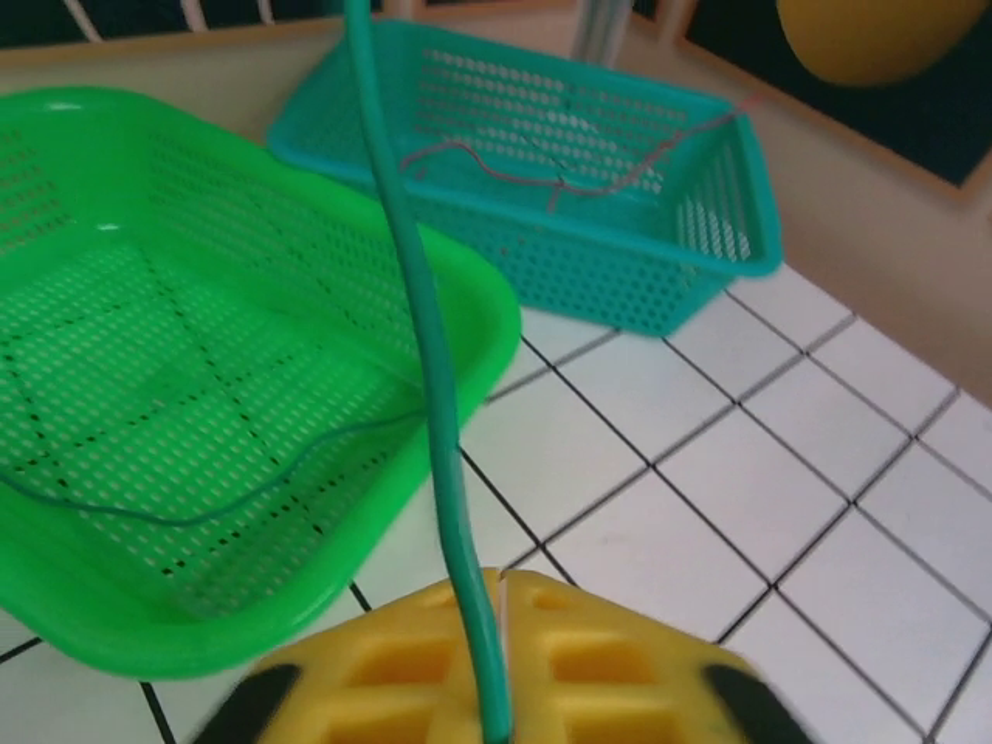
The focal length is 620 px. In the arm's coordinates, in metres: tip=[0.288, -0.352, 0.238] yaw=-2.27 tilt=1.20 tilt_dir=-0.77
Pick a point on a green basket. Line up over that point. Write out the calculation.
Green basket: at (186, 388)
Going straight down, the gripper lands: below the image
Error right in the image: about -0.156 m
Error up in the image: about 0.211 m
Image right, in the arm's axes = (cos(yaw), sin(yaw)) = (cos(-2.27), sin(-2.27)) = (-0.644, -0.765)
Image up, in the arm's axes = (-sin(yaw), cos(yaw)) = (0.765, -0.644)
Move = error right * image right + error up * image up = -0.156 * (-0.644, -0.765) + 0.211 * (0.765, -0.644) = (0.262, -0.017) m
Target = tip + move = (0.288, -0.352) + (0.262, -0.017) = (0.550, -0.369) m
Length of the move = sqrt(0.262^2 + (-0.017)^2) = 0.263 m
Lined up before the move (within 0.02 m)? 0.263 >= 0.02, so no
